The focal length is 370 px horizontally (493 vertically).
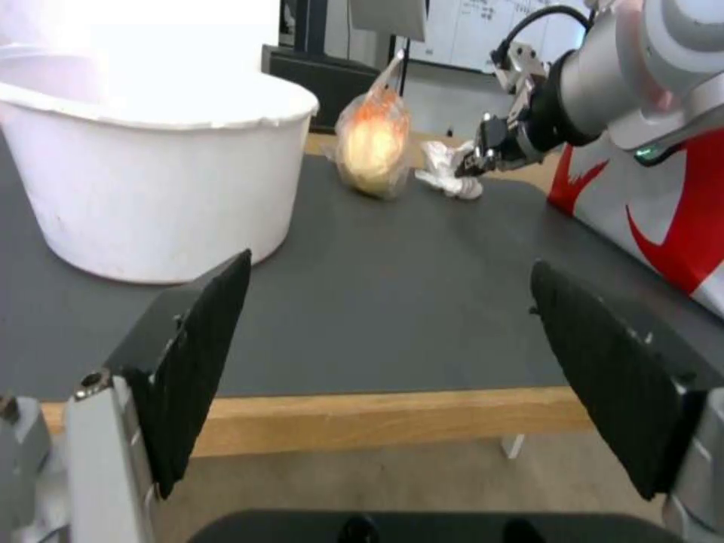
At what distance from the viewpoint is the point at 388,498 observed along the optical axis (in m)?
1.14

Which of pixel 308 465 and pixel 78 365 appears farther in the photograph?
pixel 308 465

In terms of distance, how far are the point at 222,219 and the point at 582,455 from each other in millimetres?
1551

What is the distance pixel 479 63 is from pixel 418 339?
123.07 inches

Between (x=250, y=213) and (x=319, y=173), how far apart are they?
23.8 cm

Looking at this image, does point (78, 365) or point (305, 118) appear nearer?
point (78, 365)

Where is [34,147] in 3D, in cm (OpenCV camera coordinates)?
(-20.0, -5.8, 22.1)

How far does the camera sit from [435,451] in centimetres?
128.7

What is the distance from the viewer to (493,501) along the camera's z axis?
1.19 meters

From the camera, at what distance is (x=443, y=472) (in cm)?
123.9

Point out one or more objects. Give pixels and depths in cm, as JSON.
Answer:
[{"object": "tissue", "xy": [449, 169], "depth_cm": 50.6}, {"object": "bagged bun", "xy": [373, 148], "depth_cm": 43.7}, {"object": "takeout bag", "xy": [664, 218], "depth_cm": 37.9}]

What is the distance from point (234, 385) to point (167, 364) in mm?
139

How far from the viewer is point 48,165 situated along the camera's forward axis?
224mm

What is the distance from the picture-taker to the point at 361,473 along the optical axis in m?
1.19

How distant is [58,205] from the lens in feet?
0.78

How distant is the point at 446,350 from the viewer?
26.1 cm

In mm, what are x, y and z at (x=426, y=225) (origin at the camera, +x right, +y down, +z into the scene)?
(75, -41, 419)

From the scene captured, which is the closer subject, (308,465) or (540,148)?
(540,148)
